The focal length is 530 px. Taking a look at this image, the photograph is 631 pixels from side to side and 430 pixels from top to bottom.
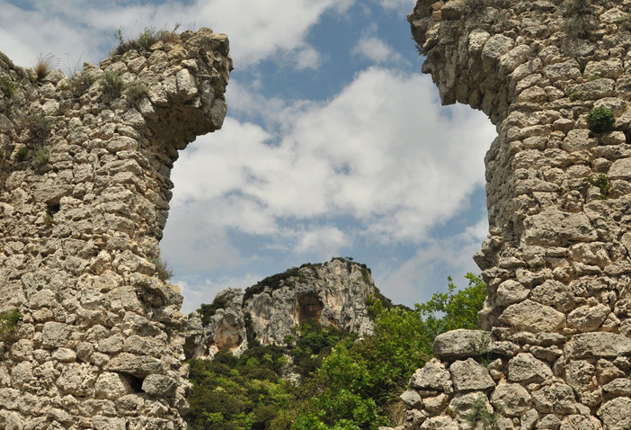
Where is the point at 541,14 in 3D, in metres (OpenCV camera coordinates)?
(2.62, -2.32, 6.20)

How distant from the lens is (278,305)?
52812 mm

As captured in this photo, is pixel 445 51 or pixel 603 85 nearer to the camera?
pixel 603 85

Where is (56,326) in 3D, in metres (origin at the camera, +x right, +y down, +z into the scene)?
(-2.73, 1.17, 5.63)

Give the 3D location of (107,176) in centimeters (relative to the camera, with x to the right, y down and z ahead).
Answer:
(-245, -45, 629)

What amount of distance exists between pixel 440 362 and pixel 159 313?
3.05 metres

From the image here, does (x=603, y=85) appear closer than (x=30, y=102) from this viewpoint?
Yes

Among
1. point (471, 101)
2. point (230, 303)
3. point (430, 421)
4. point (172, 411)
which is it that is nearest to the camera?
point (430, 421)

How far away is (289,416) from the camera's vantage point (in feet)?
59.7

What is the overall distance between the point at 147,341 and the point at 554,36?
5.54 meters

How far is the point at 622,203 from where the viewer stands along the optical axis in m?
5.08

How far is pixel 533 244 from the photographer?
504 centimetres

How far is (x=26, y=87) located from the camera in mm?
7316

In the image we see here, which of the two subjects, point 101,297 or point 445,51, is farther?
point 445,51

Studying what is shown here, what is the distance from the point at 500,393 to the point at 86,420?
152 inches

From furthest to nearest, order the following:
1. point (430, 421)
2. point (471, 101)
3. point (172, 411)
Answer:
point (471, 101) → point (172, 411) → point (430, 421)

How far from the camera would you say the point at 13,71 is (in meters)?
7.20

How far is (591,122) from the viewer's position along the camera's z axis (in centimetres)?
546

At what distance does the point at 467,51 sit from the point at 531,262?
2779mm

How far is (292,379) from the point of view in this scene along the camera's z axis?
38094 millimetres

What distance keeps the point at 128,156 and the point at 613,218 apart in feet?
17.4

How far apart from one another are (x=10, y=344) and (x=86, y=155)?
2.32 m

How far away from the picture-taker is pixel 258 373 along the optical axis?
39531mm
